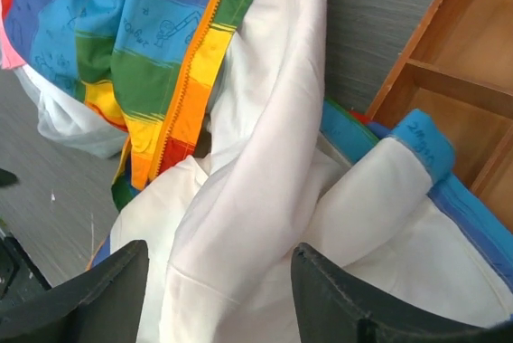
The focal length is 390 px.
### In 3D, how far are the fingertips from the wooden tray at 501,69?
27.3 centimetres

